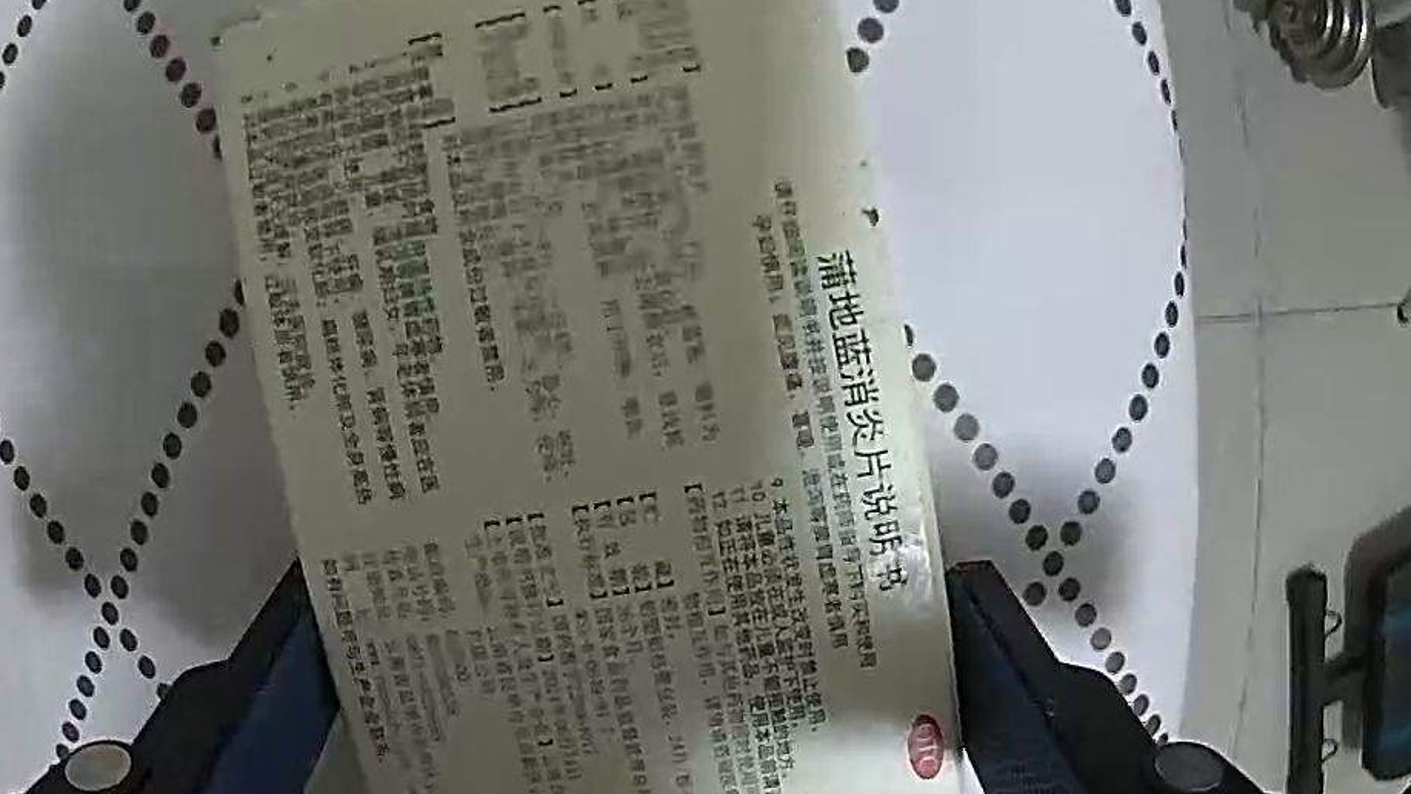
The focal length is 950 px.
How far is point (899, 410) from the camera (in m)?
0.104
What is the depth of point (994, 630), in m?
0.102
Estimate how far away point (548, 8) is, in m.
0.104
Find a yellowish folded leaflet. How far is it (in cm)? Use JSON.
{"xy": [588, 420], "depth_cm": 10.5}
